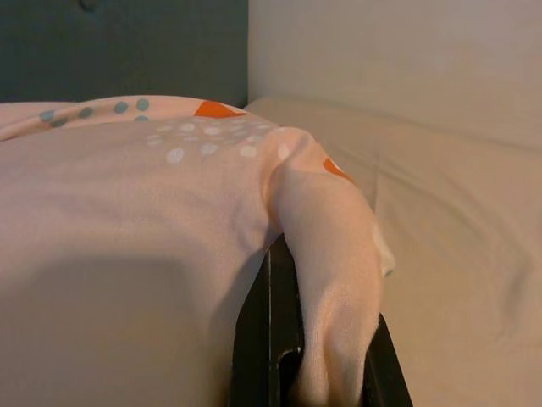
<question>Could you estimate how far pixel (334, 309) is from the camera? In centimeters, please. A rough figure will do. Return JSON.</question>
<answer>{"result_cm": 7}</answer>
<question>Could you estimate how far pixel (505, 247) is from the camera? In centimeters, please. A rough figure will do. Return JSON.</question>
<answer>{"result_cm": 53}</answer>
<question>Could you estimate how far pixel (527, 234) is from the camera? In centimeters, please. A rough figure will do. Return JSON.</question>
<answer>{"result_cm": 55}</answer>
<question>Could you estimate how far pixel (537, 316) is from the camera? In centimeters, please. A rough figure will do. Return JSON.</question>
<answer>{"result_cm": 45}</answer>
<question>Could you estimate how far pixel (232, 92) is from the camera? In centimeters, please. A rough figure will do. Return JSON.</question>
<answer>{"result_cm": 87}</answer>
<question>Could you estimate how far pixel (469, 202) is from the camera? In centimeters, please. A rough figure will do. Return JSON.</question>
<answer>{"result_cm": 61}</answer>
